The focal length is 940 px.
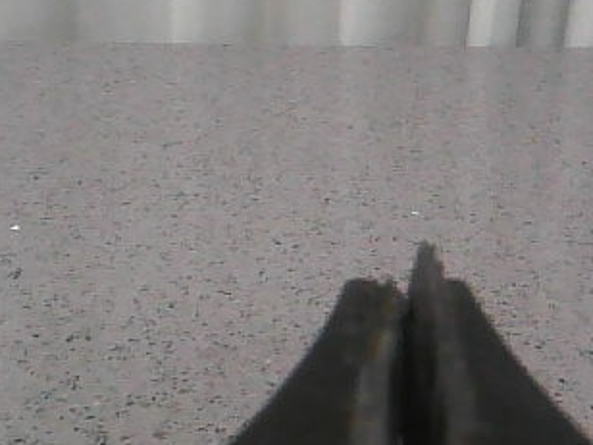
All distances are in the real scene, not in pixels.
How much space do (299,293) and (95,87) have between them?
28.5 centimetres

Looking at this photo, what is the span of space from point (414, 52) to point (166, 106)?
0.218 meters

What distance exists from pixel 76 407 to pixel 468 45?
49.9cm

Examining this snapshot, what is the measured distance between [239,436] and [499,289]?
37.0cm

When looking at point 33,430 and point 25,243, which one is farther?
point 25,243

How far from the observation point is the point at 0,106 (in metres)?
0.618

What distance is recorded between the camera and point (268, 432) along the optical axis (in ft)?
0.267

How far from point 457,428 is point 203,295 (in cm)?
35.7

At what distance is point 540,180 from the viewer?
0.540 m

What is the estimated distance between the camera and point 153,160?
555 mm

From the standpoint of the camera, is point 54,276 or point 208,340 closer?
point 208,340

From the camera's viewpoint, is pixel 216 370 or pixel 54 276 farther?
pixel 54 276

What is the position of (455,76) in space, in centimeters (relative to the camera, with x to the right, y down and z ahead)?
(11.8, -10.9, 69.1)

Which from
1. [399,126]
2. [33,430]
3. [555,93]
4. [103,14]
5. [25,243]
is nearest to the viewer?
[33,430]

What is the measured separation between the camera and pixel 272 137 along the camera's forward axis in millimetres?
586

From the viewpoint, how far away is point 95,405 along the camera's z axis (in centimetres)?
37.0

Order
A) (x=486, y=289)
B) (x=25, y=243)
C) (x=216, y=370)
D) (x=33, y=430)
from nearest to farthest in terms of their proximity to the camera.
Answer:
1. (x=33, y=430)
2. (x=216, y=370)
3. (x=486, y=289)
4. (x=25, y=243)

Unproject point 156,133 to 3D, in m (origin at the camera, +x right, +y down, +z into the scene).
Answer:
(-0.085, -0.054, 0.588)

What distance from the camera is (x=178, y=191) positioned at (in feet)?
1.706

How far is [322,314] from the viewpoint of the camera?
1.378ft

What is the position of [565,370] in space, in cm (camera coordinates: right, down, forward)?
(11.0, 6.1, 38.7)

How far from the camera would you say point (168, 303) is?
1.407 feet

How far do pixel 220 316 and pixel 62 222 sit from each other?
0.118 metres
